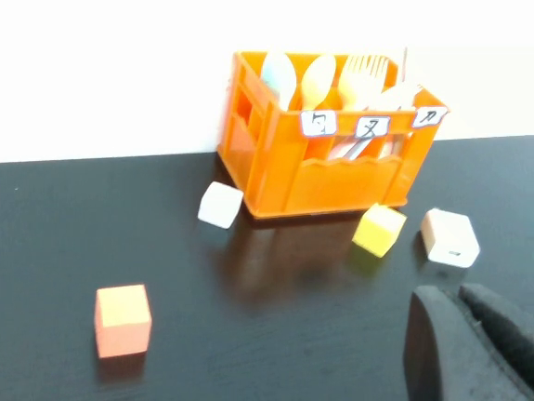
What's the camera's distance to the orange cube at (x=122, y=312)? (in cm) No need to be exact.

43 centimeters

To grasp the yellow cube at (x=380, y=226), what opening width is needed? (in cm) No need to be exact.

4 centimeters

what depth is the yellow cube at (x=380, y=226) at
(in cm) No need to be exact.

58 centimeters

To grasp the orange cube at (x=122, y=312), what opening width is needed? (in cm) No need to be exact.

4 centimeters

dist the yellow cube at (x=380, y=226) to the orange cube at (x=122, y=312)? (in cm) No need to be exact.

29 centimeters

